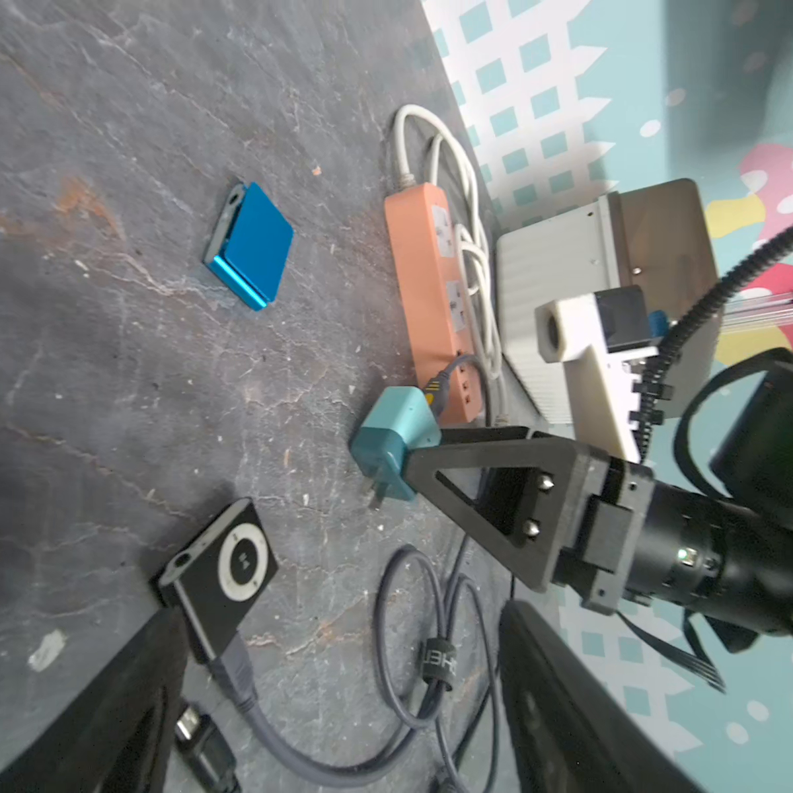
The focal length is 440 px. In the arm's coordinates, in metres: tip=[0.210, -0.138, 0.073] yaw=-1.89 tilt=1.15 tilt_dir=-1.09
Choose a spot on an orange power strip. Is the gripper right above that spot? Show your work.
Orange power strip: pixel (416, 210)
Where the gripper would land: (153, 603)
Error right in the image: about 0.160 m
Error up in the image: about 0.204 m
Image right, in the arm's axes = (cos(yaw), sin(yaw)) = (cos(-1.89), sin(-1.89)) = (-0.314, -0.949)
Image up, in the arm's axes = (-sin(yaw), cos(yaw)) = (0.949, -0.314)
Move = error right * image right + error up * image up = 0.160 * (-0.314, -0.949) + 0.204 * (0.949, -0.314) = (0.143, -0.216) m
Target = tip + move = (0.210, -0.138) + (0.143, -0.216) = (0.353, -0.354) m
Distance to move = sqrt(0.143^2 + (-0.216)^2) = 0.259 m
Lined up (within 0.02 m)? 0.259 >= 0.02, so no
